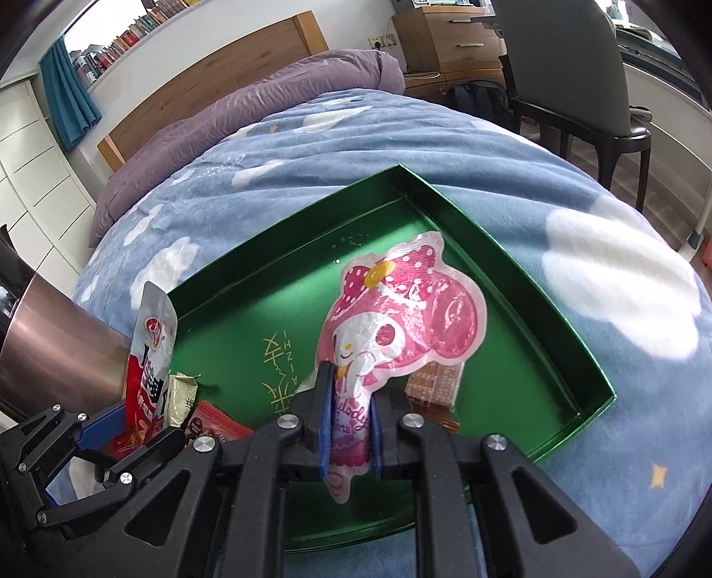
<question>Is the surface at x=328, y=146 nearer to the camera than the surface at x=219, y=381, or the other way round?</question>
<answer>Of the two, the surface at x=219, y=381 and the surface at x=328, y=146, the one nearest the camera is the surface at x=219, y=381.</answer>
<question>I'd like the distance from the camera to the surface at x=378, y=503. Give it in inches. A rough figure will do.</question>
<answer>The photo places the surface at x=378, y=503 at a depth of 4 in.</answer>
<question>Check the photo: how much farther is the surface at x=356, y=172 than the surface at x=153, y=325? Give it in inches. A rough figure will do.</question>
<answer>The extra depth of the surface at x=356, y=172 over the surface at x=153, y=325 is 6 in.</answer>
<question>which one closer to camera, the surface at x=226, y=117 or the surface at x=367, y=374?</question>
<answer>Comparing the surface at x=226, y=117 and the surface at x=367, y=374, the smaller distance from the camera belongs to the surface at x=367, y=374.</answer>
